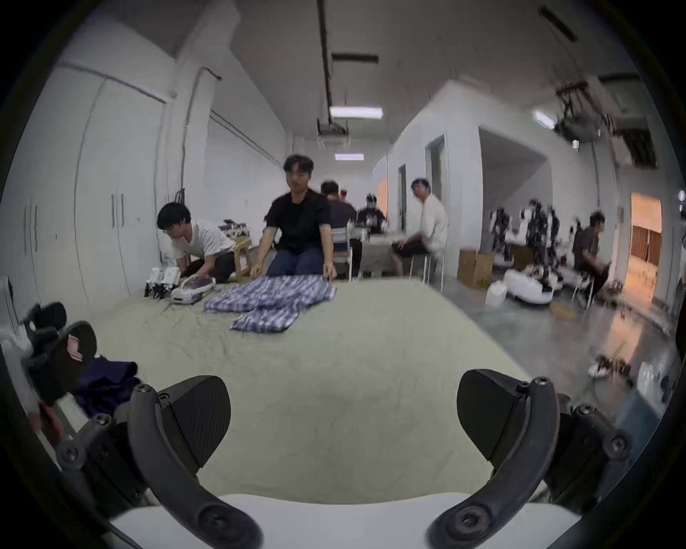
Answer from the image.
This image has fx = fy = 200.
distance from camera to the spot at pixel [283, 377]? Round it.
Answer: Depth: 45 centimetres.
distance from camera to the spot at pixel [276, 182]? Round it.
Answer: Depth: 735 centimetres.
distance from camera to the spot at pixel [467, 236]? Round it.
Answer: Depth: 247 centimetres.
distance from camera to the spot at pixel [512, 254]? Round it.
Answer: Depth: 310 centimetres.
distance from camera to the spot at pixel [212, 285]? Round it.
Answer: Depth: 104 centimetres.
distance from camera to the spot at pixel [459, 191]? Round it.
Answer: Depth: 237 centimetres.
